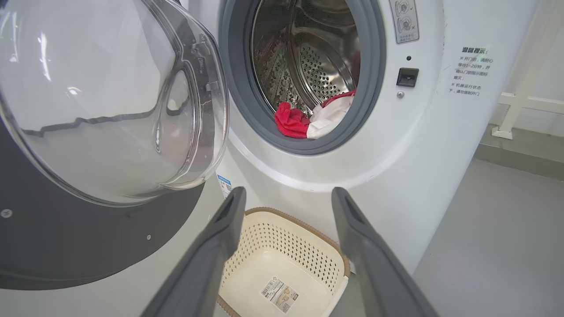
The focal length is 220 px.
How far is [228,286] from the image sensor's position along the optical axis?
0.57 meters

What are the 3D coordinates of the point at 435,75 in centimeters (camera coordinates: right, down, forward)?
(18.6, -12.3, 25.3)

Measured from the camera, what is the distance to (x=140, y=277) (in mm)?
614

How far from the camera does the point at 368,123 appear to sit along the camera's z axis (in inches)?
13.61

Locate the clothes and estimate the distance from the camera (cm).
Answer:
(305, 122), 52.7 cm

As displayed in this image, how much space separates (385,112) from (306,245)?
0.38 m

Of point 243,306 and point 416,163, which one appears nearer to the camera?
point 416,163

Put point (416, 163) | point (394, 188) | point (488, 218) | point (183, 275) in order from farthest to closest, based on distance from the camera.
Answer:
point (488, 218), point (394, 188), point (416, 163), point (183, 275)

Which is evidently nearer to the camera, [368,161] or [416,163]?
[416,163]

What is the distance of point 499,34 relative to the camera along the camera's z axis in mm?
196

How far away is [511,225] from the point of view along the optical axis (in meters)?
0.66

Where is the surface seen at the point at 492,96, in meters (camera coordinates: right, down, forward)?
(0.229, -0.087, 0.223)

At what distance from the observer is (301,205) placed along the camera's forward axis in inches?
20.97

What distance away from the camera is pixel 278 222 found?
58.9 cm

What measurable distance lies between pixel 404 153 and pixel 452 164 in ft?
0.20

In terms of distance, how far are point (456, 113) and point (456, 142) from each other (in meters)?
0.04

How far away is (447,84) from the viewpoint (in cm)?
24.2

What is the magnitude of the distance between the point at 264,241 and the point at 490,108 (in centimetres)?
56.8

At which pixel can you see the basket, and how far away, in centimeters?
[308,228], 52.5 centimeters
